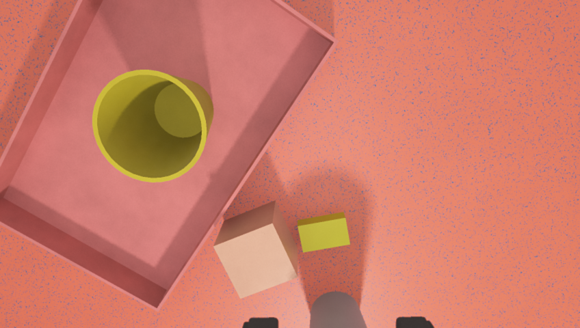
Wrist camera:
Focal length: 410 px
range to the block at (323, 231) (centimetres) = 35
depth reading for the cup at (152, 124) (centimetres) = 33
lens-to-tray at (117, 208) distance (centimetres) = 36
